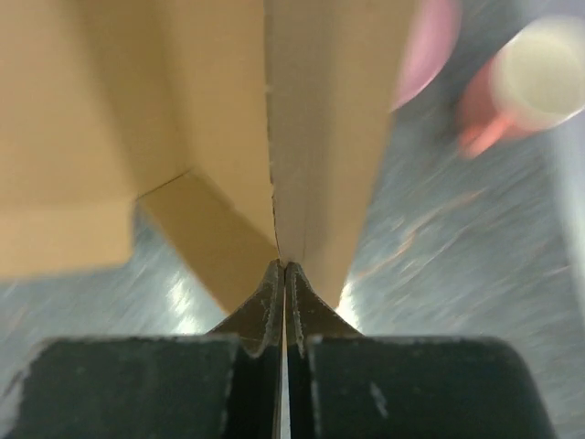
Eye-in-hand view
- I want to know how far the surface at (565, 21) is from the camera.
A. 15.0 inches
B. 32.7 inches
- A
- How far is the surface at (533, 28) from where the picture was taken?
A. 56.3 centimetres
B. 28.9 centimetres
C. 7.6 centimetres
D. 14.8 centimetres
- B
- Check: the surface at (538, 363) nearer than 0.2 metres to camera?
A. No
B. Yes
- A
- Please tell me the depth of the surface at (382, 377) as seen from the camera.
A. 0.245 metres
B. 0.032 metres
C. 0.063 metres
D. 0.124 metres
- B
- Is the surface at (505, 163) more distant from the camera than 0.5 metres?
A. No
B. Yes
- A
